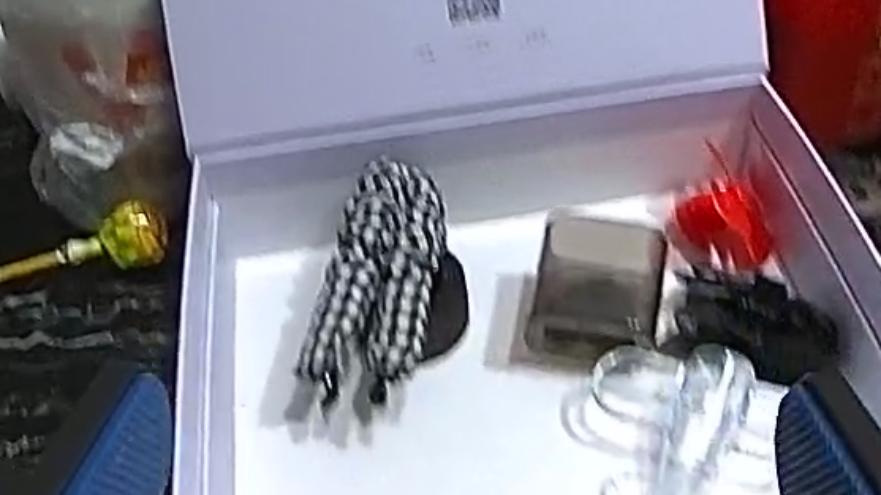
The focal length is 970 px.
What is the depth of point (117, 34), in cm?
34.9
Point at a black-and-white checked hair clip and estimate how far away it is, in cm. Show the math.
Pixel: (370, 285)
Edges: (362, 401), (432, 182)
Size in pixels = √((432 − 362)² + (401 − 182)²) = 230 px
Actual size ≈ 8.2 cm
Distance from the camera = focal length × actual size ÷ size in pixels = 970 × 8.2 ÷ 230 = 34.6 cm
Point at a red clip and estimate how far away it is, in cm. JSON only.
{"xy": [715, 217], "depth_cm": 36.0}
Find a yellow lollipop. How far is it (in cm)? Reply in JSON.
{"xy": [114, 241], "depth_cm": 37.8}
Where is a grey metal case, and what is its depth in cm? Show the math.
Pixel: (597, 293)
Edges: (588, 356), (609, 217)
Size in pixels = √((609 − 588)² + (356 − 217)²) = 141 px
Actual size ≈ 5.0 cm
Distance from the camera = focal length × actual size ÷ size in pixels = 970 × 5.0 ÷ 141 = 34.4 cm
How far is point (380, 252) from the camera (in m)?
0.328
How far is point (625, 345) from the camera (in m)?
0.317
